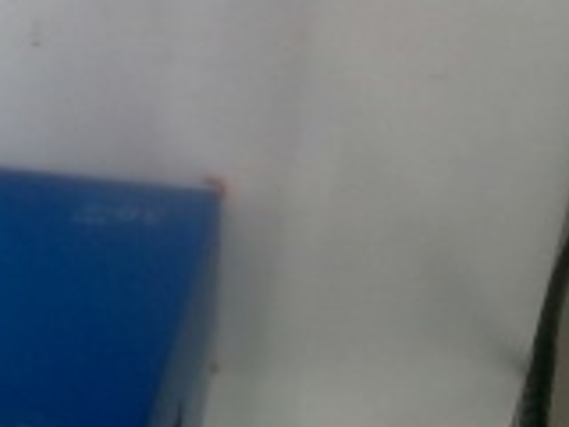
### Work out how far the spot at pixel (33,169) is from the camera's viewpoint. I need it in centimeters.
32.7cm

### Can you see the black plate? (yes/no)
No

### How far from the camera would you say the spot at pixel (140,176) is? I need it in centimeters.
32.6cm

